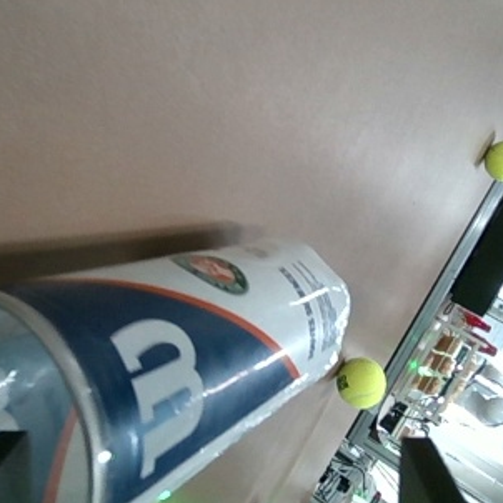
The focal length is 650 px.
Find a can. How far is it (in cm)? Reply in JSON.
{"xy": [135, 368], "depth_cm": 16.3}
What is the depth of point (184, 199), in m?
0.26
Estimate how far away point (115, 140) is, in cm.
20.3
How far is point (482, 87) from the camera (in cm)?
72.2
